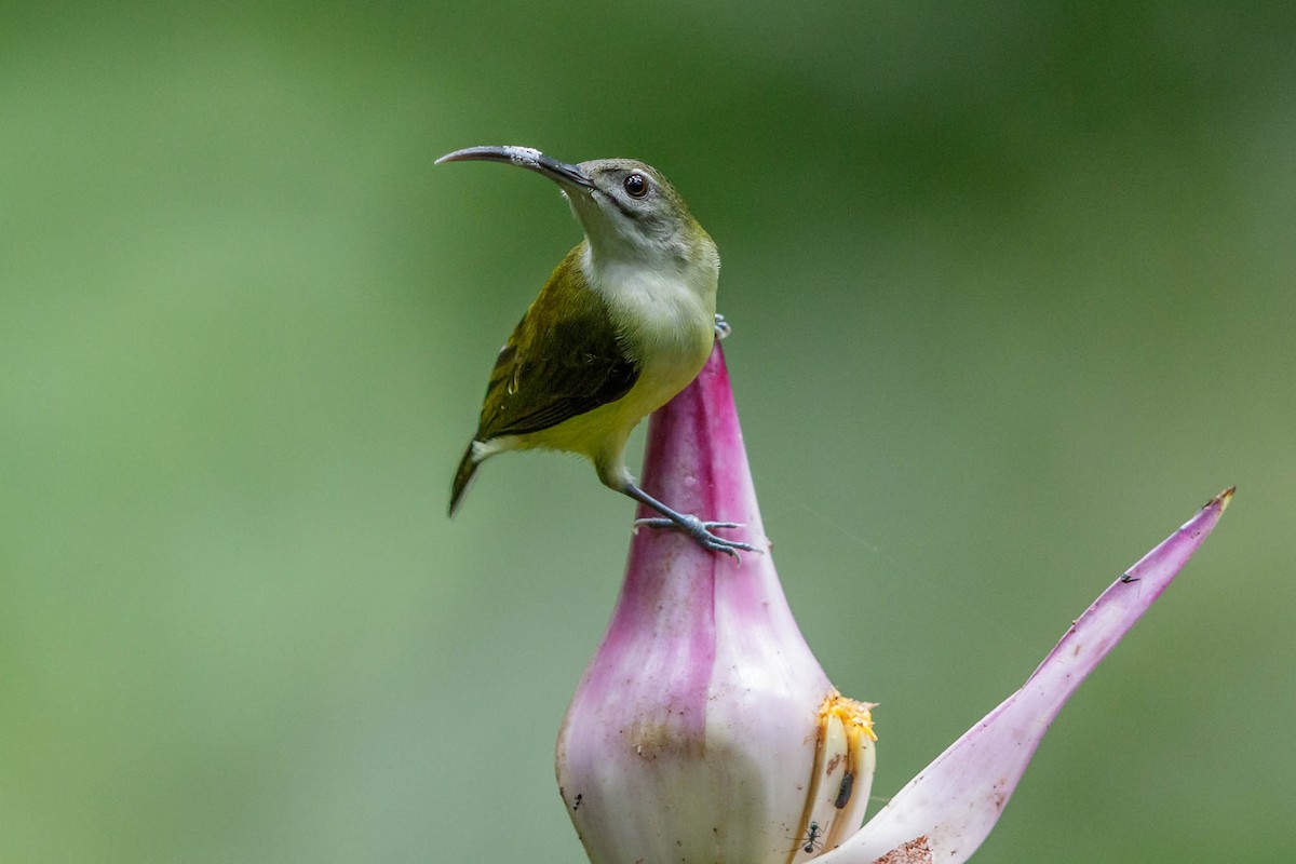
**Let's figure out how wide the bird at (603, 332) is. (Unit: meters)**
0.050 m.

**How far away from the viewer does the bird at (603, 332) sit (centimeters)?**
50.2 cm.

